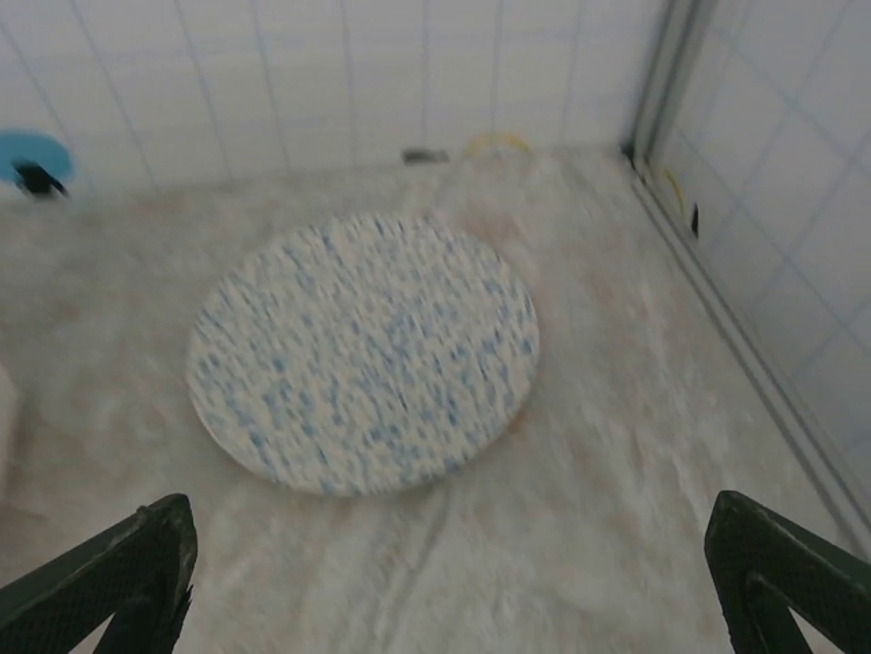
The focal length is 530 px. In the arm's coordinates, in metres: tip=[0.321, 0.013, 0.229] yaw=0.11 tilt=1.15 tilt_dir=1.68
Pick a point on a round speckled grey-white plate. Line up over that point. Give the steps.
Round speckled grey-white plate: at (365, 354)
Going straight down, the gripper lands: below the image
Offset right in the image ≈ -0.061 m
Offset up in the image ≈ 0.197 m
Image right, in the arm's axes = (cos(yaw), sin(yaw)) = (cos(0.11), sin(0.11)) = (0.994, 0.110)
Image up, in the arm's axes = (-sin(yaw), cos(yaw)) = (-0.110, 0.994)
Move = offset right × image right + offset up × image up = -0.061 × (0.994, 0.110) + 0.197 × (-0.110, 0.994) = (-0.082, 0.189) m
New position = tip + move = (0.321, 0.013) + (-0.082, 0.189) = (0.239, 0.202) m
Length of the move = √((-0.082)² + 0.189²) = 0.206 m
Lined up to begin with (within 0.02 m)? 0.206 ≥ 0.02, so no
